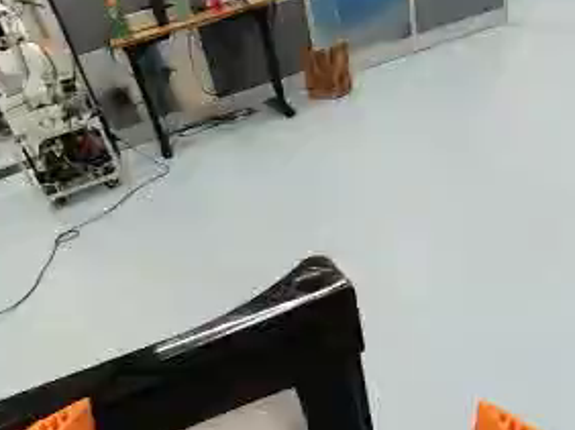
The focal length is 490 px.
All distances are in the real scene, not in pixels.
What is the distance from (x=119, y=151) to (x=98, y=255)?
159.0 cm

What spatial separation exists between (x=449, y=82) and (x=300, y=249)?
2022 mm

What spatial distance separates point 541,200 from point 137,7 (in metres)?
2.73

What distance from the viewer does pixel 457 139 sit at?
2.51 meters

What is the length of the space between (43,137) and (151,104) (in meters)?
0.81

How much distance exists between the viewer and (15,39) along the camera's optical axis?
247.3 centimetres

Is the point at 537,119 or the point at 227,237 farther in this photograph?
the point at 537,119

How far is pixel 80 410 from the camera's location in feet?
0.52

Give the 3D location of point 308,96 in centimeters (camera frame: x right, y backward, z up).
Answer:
(16.1, -385.3, 85.1)

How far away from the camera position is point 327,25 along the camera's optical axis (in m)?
3.94

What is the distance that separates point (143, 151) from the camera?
3.59 m

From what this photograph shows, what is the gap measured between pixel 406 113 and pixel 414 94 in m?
0.34

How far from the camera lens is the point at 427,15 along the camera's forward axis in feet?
13.70

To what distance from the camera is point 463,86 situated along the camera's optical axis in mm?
3218

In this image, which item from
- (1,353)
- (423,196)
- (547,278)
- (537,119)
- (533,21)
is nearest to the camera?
(547,278)

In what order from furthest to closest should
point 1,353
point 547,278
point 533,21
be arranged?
point 533,21 → point 1,353 → point 547,278

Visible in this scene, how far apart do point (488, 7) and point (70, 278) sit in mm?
3921

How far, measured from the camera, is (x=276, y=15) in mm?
3787

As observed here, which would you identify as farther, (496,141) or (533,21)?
(533,21)

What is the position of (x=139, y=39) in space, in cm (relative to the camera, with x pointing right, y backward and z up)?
(-87.5, -311.3, 101.1)

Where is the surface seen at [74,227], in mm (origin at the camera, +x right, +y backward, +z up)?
(-1139, -2631, -77)

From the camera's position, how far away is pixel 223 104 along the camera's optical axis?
12.703 feet
